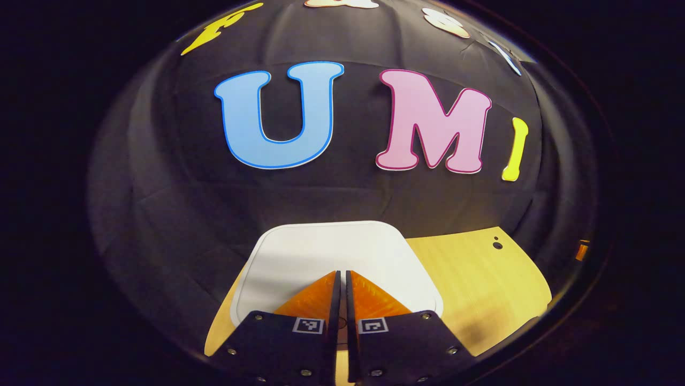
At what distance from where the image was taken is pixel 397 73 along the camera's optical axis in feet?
0.963

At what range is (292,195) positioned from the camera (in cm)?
47.9

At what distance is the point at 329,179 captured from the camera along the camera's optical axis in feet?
1.479

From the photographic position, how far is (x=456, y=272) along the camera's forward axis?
1.382ft

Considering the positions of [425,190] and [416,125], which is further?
[425,190]

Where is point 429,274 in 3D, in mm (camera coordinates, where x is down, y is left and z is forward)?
(281, -276, 435)

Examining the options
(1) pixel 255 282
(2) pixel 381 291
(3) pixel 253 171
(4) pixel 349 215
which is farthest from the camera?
(4) pixel 349 215

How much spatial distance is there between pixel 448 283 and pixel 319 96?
2.237 feet

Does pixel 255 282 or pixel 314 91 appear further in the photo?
pixel 314 91

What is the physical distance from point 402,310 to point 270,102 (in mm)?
465

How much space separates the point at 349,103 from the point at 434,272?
1.962 feet

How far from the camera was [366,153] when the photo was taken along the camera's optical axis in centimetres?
41.0

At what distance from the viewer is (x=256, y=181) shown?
446 millimetres

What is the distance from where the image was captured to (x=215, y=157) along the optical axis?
391 millimetres

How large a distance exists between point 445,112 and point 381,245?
0.403 meters

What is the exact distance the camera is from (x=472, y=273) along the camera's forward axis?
397 mm

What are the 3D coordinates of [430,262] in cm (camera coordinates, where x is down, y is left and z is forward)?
(25.7, -30.0, 48.3)

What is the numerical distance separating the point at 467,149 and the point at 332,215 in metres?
0.473

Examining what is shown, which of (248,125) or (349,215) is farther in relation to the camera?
(349,215)

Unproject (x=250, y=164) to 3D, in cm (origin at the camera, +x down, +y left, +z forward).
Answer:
(-9.6, 24.9, 41.1)

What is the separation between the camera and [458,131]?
0.356 m

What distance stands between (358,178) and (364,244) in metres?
0.258

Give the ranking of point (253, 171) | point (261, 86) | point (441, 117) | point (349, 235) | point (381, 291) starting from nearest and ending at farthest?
point (381, 291)
point (349, 235)
point (261, 86)
point (441, 117)
point (253, 171)
